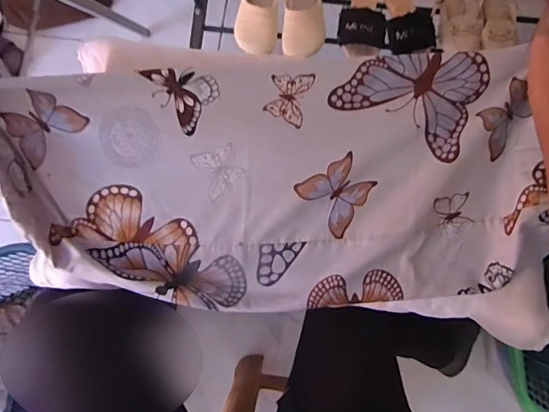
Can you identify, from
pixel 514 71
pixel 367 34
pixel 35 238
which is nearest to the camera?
pixel 514 71

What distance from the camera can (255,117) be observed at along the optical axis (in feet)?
1.892

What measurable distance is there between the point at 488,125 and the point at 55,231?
574 millimetres

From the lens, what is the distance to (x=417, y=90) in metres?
0.558

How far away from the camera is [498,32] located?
99.1 centimetres

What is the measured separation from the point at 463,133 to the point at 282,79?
9.69 inches

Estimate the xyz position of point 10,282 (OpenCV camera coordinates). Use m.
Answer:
(-0.576, 0.166, 1.063)

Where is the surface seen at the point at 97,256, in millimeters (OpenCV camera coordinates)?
(-227, 65, 613)

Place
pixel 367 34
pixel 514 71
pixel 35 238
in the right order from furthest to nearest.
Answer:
pixel 367 34 > pixel 35 238 > pixel 514 71

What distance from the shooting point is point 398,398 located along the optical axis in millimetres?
603

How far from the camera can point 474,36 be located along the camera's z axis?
100.3cm

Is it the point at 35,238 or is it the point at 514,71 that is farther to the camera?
the point at 35,238

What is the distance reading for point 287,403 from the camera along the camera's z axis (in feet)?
1.980

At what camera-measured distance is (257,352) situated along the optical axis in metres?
1.131

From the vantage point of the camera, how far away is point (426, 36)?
97.7 centimetres

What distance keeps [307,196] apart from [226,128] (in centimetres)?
13.7

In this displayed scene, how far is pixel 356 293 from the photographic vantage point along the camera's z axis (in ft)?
1.864

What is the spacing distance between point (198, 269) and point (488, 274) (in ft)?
1.213

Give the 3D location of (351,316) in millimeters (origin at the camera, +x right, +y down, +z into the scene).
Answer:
(114, 159, 652)

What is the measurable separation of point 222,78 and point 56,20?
1.037 metres

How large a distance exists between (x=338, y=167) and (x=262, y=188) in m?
0.103

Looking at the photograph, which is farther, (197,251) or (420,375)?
(420,375)

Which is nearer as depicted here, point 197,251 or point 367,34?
point 197,251
